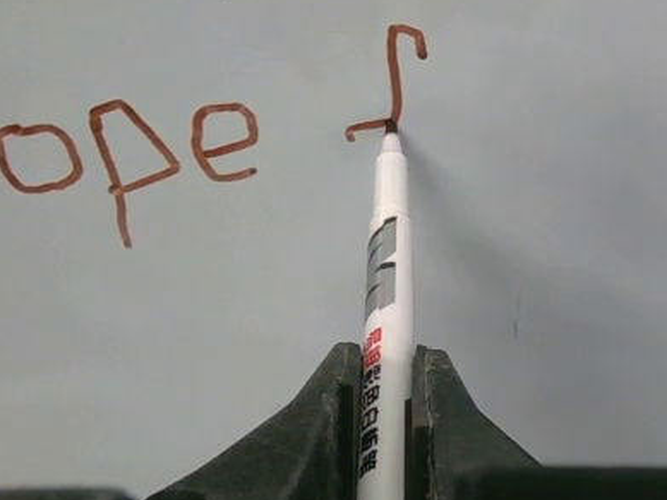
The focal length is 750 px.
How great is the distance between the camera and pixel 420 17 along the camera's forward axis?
0.175m

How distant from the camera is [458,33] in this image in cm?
17.8

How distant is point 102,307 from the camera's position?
22.9 cm

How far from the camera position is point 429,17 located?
0.175 meters

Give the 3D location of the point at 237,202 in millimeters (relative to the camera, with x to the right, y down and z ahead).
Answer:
(-25, -13, 207)

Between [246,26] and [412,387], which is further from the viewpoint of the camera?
[246,26]

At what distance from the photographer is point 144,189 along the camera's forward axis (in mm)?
204

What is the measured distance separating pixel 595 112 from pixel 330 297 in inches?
3.73

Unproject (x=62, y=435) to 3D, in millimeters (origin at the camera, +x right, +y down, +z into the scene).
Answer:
(-91, 63, 263)

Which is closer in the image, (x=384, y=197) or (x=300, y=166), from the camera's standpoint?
(x=384, y=197)

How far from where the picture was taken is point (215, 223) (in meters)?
0.211

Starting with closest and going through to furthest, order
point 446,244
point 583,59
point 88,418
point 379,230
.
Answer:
point 379,230, point 583,59, point 446,244, point 88,418

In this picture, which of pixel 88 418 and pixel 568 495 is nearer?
pixel 568 495

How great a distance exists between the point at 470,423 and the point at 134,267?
0.467 ft

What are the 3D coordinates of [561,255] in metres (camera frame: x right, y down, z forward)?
(0.071, 0.002, 0.224)

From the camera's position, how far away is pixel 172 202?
207 millimetres

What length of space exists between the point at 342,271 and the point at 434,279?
29 mm

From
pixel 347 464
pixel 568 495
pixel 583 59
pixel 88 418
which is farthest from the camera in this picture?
pixel 88 418

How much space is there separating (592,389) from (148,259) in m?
0.162

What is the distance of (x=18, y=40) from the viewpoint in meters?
0.178

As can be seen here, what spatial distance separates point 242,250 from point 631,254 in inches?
4.68

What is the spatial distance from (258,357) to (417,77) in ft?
0.353

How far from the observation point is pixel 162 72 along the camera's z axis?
0.183 m
